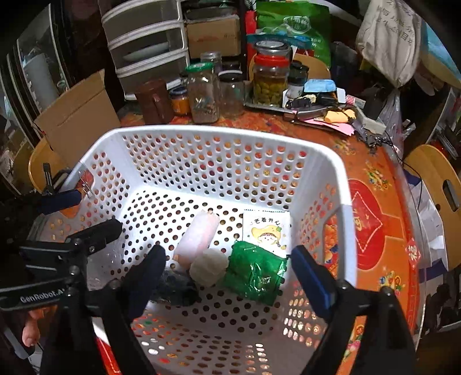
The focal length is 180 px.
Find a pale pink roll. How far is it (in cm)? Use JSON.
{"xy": [199, 236], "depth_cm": 20.7}
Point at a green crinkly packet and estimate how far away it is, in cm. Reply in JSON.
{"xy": [255, 273], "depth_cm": 18.9}
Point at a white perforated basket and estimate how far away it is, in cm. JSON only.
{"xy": [219, 131], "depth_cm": 17.7}
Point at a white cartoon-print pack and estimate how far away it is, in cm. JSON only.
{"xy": [266, 229], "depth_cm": 22.4}
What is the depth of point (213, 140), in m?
0.189
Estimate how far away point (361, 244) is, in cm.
21.3
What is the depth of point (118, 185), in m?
0.246
